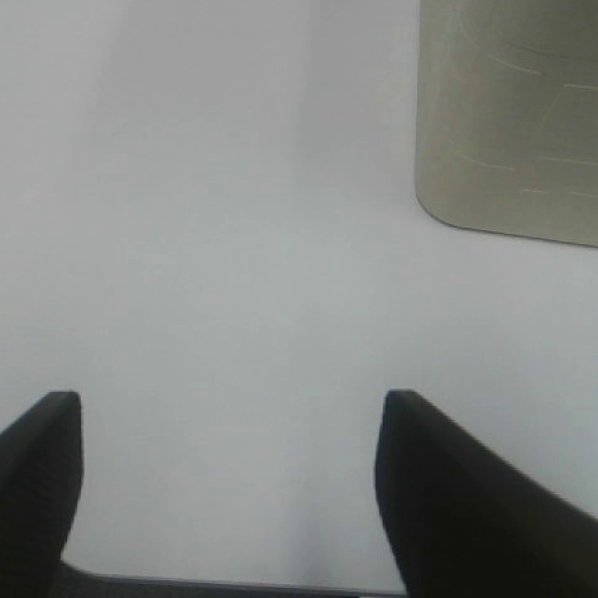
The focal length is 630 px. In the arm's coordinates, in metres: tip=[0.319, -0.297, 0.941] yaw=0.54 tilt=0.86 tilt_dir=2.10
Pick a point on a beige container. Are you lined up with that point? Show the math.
Beige container: at (525, 110)
Spot straight below the gripper: (211, 546)
Offset right in the picture ≈ 0.156 m
Offset up in the picture ≈ 0.196 m
Picture right, in the arm's axes = (cos(yaw), sin(yaw)) = (cos(0.54), sin(0.54)) = (0.858, 0.514)
Picture up, in the arm's axes = (-sin(yaw), cos(yaw)) = (-0.514, 0.858)
Move = offset right * picture right + offset up * picture up = 0.156 * (0.858, 0.514) + 0.196 * (-0.514, 0.858) = (0.033, 0.248) m
New position = tip + move = (0.319, -0.297) + (0.033, 0.248) = (0.352, -0.049) m
Distance to move = sqrt(0.033^2 + 0.248^2) = 0.250 m
Lined up (within 0.02 m)? 0.250 >= 0.02, so no
